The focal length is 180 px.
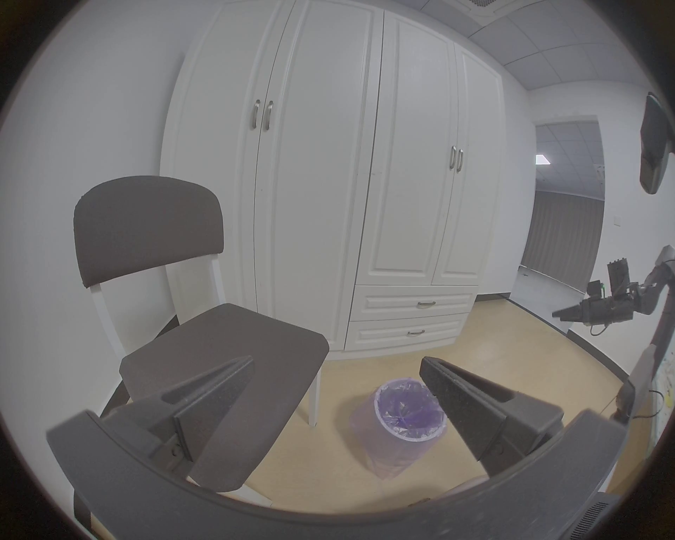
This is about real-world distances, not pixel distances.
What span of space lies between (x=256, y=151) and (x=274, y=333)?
1.885ft

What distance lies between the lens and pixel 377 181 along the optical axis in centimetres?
62.6

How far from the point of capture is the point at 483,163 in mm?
666

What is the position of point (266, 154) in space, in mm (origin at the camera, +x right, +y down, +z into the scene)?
(-236, -391, 525)

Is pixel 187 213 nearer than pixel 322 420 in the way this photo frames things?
Yes

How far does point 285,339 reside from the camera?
407 mm

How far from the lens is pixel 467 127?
1.946 feet

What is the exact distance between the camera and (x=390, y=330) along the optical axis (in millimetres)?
883

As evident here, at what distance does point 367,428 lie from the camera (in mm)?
432

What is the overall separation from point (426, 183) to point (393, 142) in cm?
21.4

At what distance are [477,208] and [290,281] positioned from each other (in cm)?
95.6

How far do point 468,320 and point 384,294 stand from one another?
1170 mm

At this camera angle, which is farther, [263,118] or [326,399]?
[326,399]

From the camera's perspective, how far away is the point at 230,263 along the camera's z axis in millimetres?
629

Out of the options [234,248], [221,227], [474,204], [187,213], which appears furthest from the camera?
[474,204]

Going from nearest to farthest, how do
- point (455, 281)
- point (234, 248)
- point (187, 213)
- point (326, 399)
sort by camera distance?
point (187, 213) → point (234, 248) → point (326, 399) → point (455, 281)

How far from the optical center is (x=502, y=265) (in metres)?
1.668

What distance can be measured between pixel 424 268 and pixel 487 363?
2.706 ft

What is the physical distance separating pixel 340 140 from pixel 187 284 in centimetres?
80.3

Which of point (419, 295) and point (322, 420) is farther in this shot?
point (419, 295)

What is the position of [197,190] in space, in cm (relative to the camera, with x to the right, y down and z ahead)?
(-36.3, -20.8, 37.8)

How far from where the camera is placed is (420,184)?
658 millimetres

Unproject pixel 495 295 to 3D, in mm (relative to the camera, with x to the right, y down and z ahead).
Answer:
(2052, 320, 1872)
